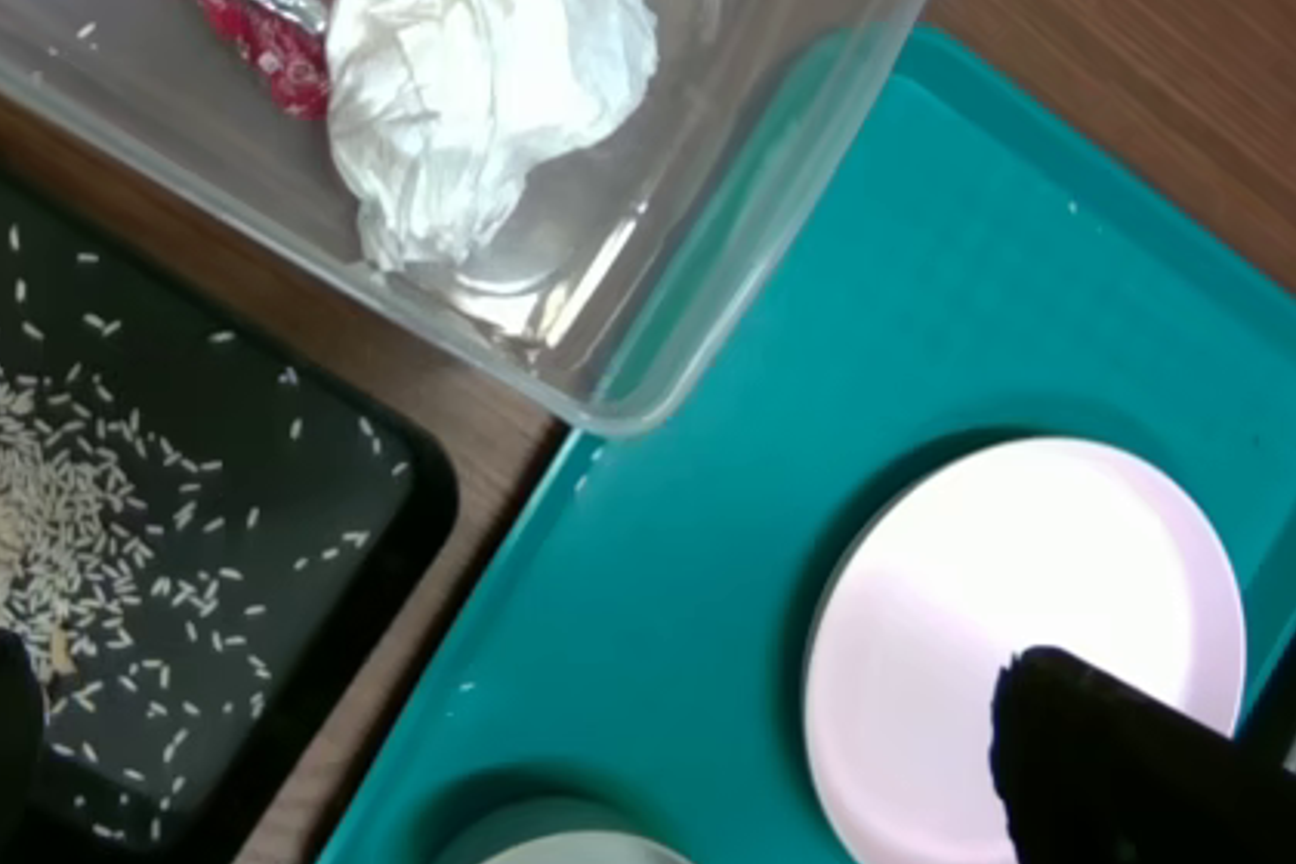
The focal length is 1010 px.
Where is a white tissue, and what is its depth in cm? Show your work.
Location: (495, 23)
Edge pixels: (331, 21), (652, 21)
Apparent span = 652 - 331 = 321 px
Real span ≈ 10.0 cm
Depth = focal length * real span / apparent span = 1010 * 10.0 / 321 = 31.5 cm
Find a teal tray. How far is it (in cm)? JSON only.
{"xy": [1001, 300], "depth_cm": 38.6}
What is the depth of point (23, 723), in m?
0.09
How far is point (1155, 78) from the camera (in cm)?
39.4
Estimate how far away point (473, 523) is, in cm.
35.3
